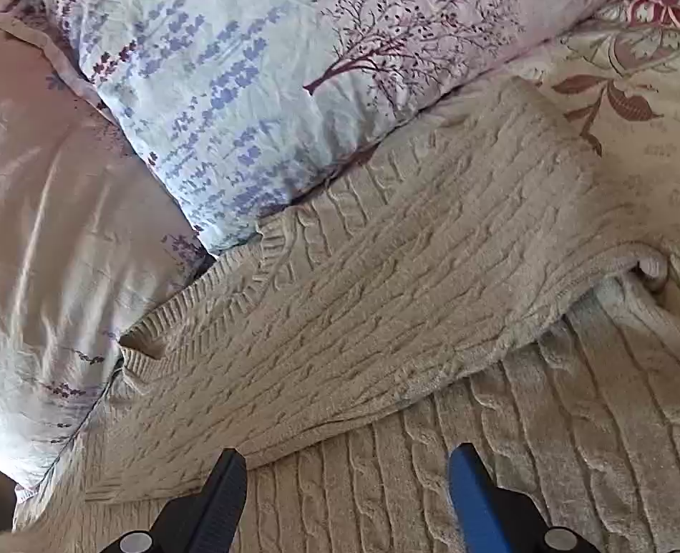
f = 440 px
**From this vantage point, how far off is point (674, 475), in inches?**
Approximately 3.2 inches.

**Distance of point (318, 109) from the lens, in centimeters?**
Maybe 26.6 centimeters.

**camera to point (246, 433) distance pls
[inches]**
Maybe 8.4 inches.

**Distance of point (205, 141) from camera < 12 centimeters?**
No

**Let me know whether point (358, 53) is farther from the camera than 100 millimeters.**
Yes

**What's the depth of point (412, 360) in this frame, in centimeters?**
Estimated at 16.6 centimeters.

